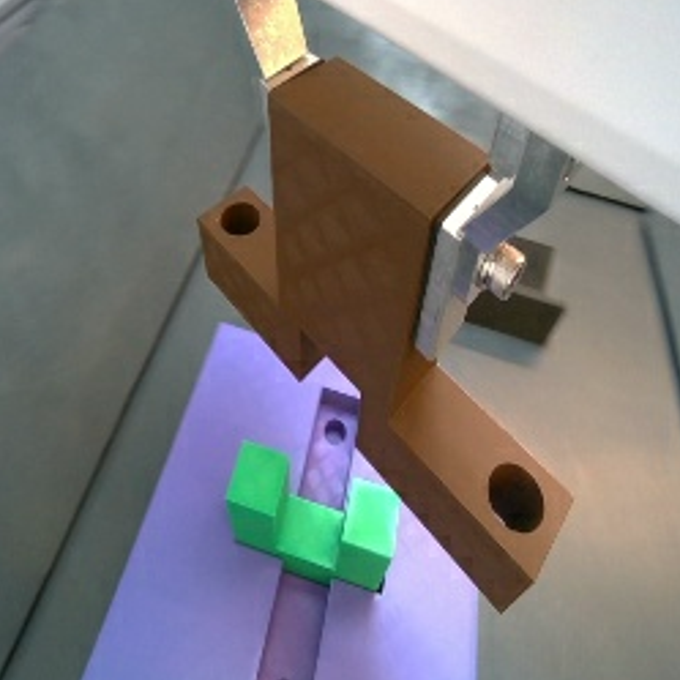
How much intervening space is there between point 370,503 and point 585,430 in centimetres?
27.7

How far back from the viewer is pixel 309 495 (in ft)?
1.083

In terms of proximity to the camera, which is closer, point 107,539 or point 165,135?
point 107,539

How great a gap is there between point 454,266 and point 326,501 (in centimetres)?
24.3

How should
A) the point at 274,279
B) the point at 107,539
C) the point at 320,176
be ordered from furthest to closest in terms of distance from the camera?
the point at 107,539 > the point at 274,279 > the point at 320,176

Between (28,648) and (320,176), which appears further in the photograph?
(28,648)

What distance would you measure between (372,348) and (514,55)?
0.097m

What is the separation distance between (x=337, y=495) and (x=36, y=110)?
0.350m

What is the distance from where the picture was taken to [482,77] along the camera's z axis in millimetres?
72

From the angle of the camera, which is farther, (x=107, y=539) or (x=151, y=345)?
(x=151, y=345)

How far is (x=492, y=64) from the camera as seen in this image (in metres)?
0.069

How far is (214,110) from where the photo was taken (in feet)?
1.739

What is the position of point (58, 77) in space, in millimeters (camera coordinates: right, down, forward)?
(-253, -177, 377)

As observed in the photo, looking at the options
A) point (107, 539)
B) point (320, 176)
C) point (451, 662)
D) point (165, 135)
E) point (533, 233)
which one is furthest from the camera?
point (533, 233)

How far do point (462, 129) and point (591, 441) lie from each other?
0.359 meters

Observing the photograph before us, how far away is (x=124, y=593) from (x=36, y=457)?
117 millimetres

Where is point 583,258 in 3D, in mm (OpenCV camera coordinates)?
(306, -77, 540)

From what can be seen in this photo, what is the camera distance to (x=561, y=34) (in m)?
0.062

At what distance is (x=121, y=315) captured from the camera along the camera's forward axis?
1.275ft

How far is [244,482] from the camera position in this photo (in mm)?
253

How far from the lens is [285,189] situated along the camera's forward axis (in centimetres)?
15.4

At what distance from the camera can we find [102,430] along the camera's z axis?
360 millimetres

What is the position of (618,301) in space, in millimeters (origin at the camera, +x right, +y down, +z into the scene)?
(331, -34, 508)
